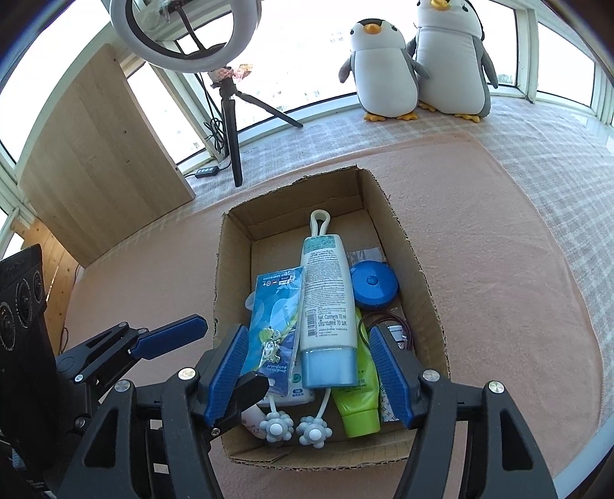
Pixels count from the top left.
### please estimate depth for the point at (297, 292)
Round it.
~19 cm

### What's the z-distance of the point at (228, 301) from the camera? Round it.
~22 cm

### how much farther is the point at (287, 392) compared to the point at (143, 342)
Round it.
~3 cm

